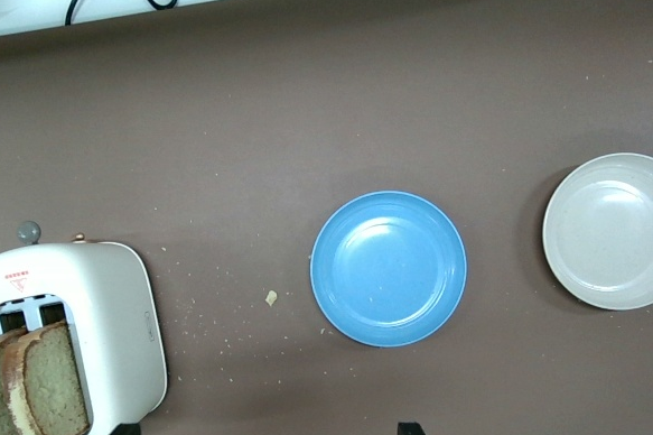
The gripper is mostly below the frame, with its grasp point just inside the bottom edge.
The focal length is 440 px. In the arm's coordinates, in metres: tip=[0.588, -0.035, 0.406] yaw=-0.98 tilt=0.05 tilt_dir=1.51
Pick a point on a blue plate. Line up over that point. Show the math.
Blue plate: at (388, 268)
Spot straight below the gripper: (303, 296)
Error right in the image: about 0.112 m
Error up in the image: about 0.036 m
Image right, in the arm's axes = (cos(yaw), sin(yaw)) = (cos(-0.98), sin(-0.98)) = (0.557, -0.830)
Image up, in the arm's axes = (-sin(yaw), cos(yaw)) = (0.830, 0.557)
Move = error right * image right + error up * image up = 0.112 * (0.557, -0.830) + 0.036 * (0.830, 0.557) = (0.092, -0.073) m
Target = tip + move = (0.588, -0.035) + (0.092, -0.073) = (0.680, -0.108) m
Distance to move = sqrt(0.092^2 + (-0.073)^2) = 0.117 m
Already lined up (within 0.02 m)? 0.117 >= 0.02, so no
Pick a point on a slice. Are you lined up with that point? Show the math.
Slice: at (42, 383)
Spot straight below the gripper: (303, 296)
Error right in the image: about -0.226 m
Error up in the image: about -0.050 m
Image right, in the arm's axes = (cos(yaw), sin(yaw)) = (cos(-0.98), sin(-0.98)) = (0.557, -0.830)
Image up, in the arm's axes = (-sin(yaw), cos(yaw)) = (0.830, 0.557)
Move = error right * image right + error up * image up = -0.226 * (0.557, -0.830) + (-0.050) * (0.830, 0.557) = (-0.167, 0.160) m
Target = tip + move = (0.588, -0.035) + (-0.167, 0.160) = (0.421, 0.125) m
Distance to move = sqrt((-0.167)^2 + 0.160^2) = 0.231 m
Lined up (within 0.02 m)? 0.231 >= 0.02, so no
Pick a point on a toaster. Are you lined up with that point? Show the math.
Toaster: at (89, 285)
Spot straight below the gripper: (303, 296)
Error right in the image: about -0.208 m
Error up in the image: about 0.032 m
Image right, in the arm's axes = (cos(yaw), sin(yaw)) = (cos(-0.98), sin(-0.98)) = (0.557, -0.830)
Image up, in the arm's axes = (-sin(yaw), cos(yaw)) = (0.830, 0.557)
Move = error right * image right + error up * image up = -0.208 * (0.557, -0.830) + 0.032 * (0.830, 0.557) = (-0.089, 0.190) m
Target = tip + move = (0.588, -0.035) + (-0.089, 0.190) = (0.499, 0.155) m
Distance to move = sqrt((-0.089)^2 + 0.190^2) = 0.210 m
Lined up (within 0.02 m)? 0.210 >= 0.02, so no
